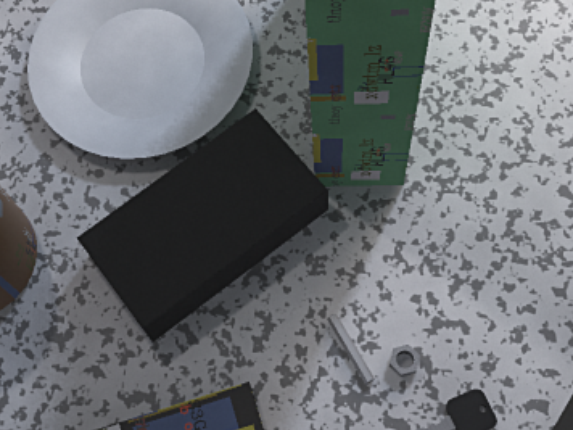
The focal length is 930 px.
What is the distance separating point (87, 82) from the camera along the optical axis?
64.2cm

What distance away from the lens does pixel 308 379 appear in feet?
1.859

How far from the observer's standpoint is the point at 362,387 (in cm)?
56.4

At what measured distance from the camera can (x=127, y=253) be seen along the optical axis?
563mm

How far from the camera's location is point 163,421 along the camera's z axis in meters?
0.550

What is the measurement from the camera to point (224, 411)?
21.68 inches

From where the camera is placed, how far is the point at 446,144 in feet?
2.022
